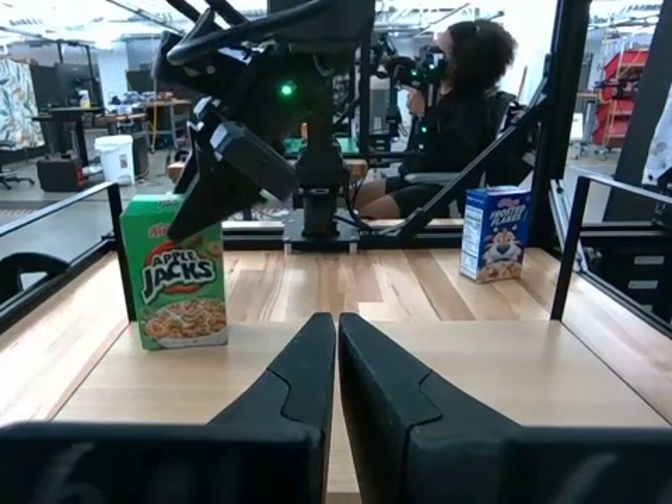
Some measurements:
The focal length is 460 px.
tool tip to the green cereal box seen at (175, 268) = 29.3 centimeters
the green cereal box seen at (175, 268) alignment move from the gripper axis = left by 11.4 centimeters; down by 8.3 centimeters
